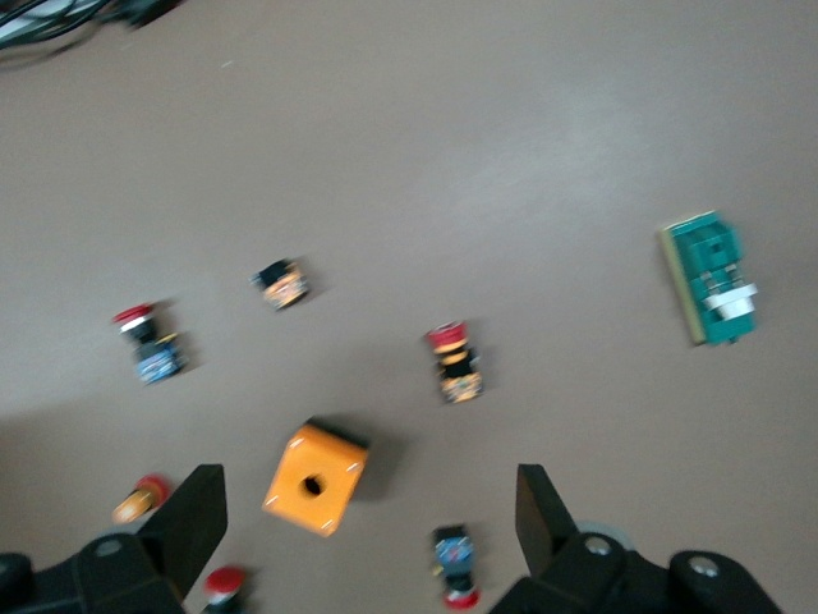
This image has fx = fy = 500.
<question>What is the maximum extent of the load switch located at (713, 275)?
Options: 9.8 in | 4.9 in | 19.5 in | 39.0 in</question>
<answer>4.9 in</answer>
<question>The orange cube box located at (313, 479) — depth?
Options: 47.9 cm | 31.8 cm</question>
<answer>47.9 cm</answer>
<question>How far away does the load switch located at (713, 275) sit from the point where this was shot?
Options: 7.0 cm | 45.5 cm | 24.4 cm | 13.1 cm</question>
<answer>45.5 cm</answer>
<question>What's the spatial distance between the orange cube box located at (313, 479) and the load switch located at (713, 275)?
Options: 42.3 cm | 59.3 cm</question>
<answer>42.3 cm</answer>
